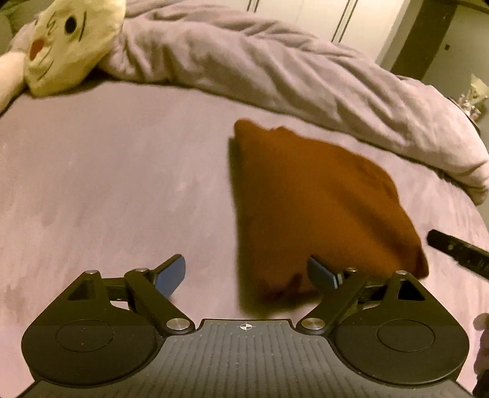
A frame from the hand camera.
**Distance of the rust garment at (318, 208) from the lens? Roughly is fine. Reply in plain English.**
I'd estimate 22 cm.

**is the rumpled duvet at (274, 70) behind the bed at (107, 183) depth-wise
True or false?**
True

**What's the depth of the spot at pixel (238, 127) in this frame? Roughly is fine. Reply in plain English.**
Approximately 33 cm.

**What's the straight distance from the spot at pixel (238, 127) over to the spot at pixel (222, 177)? Roughly is fine. Reply in plain English.**
Around 9 cm, point to point.

